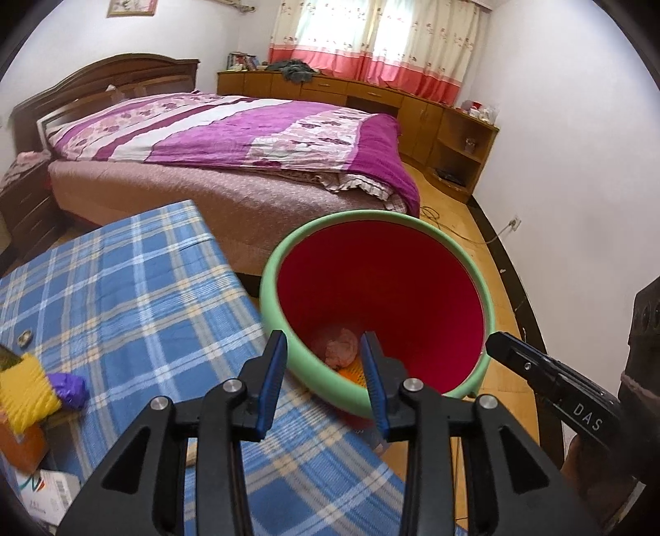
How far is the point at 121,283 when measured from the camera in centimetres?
20.7

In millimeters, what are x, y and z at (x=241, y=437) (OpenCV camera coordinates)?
(-27, 52, 64)

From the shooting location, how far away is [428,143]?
7.420 feet

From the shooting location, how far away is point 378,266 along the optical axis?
0.359m

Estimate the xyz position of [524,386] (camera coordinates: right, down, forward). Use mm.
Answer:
(881, 508, 787)

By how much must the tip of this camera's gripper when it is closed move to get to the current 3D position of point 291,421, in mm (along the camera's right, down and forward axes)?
(-25, 70, 25)

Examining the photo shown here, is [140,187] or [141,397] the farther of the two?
[140,187]

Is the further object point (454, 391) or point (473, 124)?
point (473, 124)

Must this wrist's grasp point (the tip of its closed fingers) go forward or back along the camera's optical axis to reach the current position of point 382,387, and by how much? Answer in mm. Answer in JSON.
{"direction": "back", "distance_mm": 51}

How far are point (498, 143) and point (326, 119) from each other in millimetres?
1489

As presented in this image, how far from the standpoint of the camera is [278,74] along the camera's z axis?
224.6 cm

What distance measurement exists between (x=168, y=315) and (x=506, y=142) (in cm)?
221.9

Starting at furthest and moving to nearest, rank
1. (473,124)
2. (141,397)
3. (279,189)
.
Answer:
1. (473,124)
2. (279,189)
3. (141,397)

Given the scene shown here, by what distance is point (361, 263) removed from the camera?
1.164 feet

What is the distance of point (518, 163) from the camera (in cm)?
125.9

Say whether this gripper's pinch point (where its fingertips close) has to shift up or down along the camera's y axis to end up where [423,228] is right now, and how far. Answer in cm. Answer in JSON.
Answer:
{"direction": "up", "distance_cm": 9.1}

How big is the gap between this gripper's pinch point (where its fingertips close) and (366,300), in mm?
283

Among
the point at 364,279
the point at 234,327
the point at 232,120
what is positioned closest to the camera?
the point at 234,327

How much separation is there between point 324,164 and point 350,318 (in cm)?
39.8

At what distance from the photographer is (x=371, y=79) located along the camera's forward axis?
2327 millimetres

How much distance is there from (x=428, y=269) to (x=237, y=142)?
2.140 feet

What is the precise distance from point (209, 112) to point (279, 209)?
1156 mm

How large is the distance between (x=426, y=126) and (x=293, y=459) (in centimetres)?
283.3

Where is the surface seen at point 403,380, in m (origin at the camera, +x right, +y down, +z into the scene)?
(0.027, 0.038, 0.081)

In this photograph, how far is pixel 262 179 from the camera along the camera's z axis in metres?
0.633

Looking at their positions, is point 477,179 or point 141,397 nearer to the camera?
point 141,397

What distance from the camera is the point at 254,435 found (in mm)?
63
